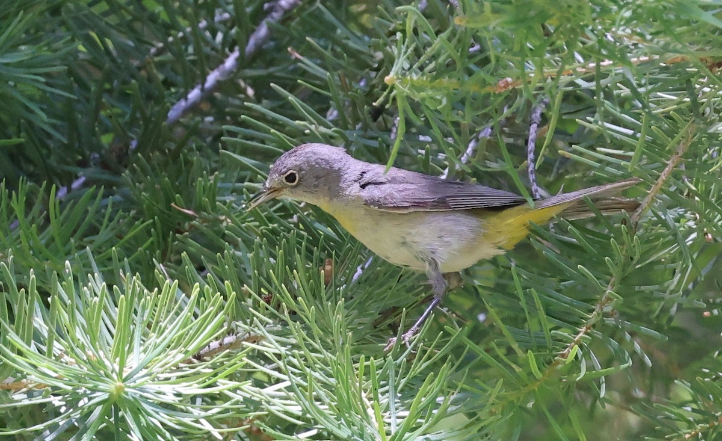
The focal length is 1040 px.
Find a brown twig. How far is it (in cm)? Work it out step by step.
Pixel: (663, 177)
Edges: (632, 224), (691, 126)
Size in the image = sqrt((691 - 632)^2 + (224 - 126)^2) = 114 px
Real size: about 2.9 cm
Distance from the camera = focal length * real size / size in the image = 1040 * 2.9 / 114 = 26.5 cm
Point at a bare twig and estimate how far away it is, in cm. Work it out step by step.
Pixel: (533, 145)
Edges: (534, 198), (541, 100)
Size in the image = sqrt((541 - 534)^2 + (198 - 100)^2) = 98 px
Real size: about 2.8 cm
Distance from the camera = focal length * real size / size in the image = 1040 * 2.8 / 98 = 29.7 cm
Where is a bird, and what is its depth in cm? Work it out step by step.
Pixel: (423, 212)
Edges: (261, 192), (634, 209)
Size in the image = sqrt((634 - 261)^2 + (209 - 192)^2) = 373 px
Real size: about 12.5 cm
Distance from the camera = focal length * real size / size in the image = 1040 * 12.5 / 373 = 34.9 cm
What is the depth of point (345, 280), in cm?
29.7
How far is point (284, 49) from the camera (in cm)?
33.9
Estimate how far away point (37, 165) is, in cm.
31.5
